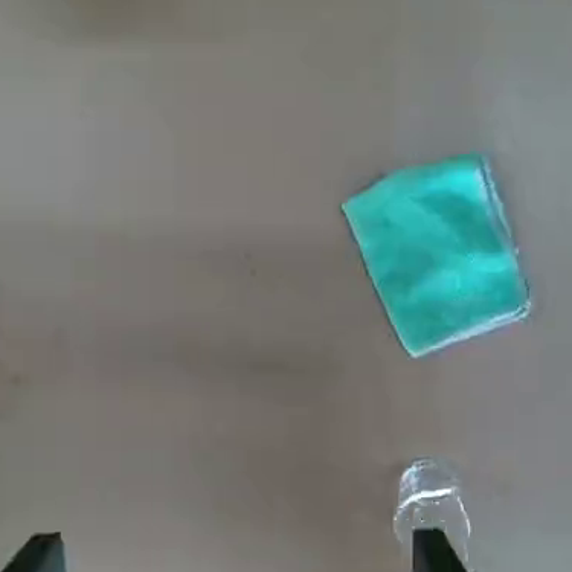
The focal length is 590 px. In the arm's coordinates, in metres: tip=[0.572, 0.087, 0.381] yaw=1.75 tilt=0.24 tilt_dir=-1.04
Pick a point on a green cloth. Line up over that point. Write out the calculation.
Green cloth: at (429, 226)
Where the gripper would land: (364, 306)
Gap right in the image ≈ 0.051 m
Gap up in the image ≈ 0.069 m
Image right, in the arm's axes = (cos(yaw), sin(yaw)) = (cos(1.75), sin(1.75)) = (-0.178, 0.984)
Image up, in the arm's axes = (-sin(yaw), cos(yaw)) = (-0.984, -0.178)
Move = gap right · image right + gap up · image up = 0.051 · (-0.178, 0.984) + 0.069 · (-0.984, -0.178) = (-0.077, 0.038) m
Goal = tip + move = (0.572, 0.087) + (-0.077, 0.038) = (0.495, 0.125) m
Length of the move = √((-0.077)² + 0.038²) = 0.086 m
Lined up already (within 0.02 m)? 0.086 ≥ 0.02, so no
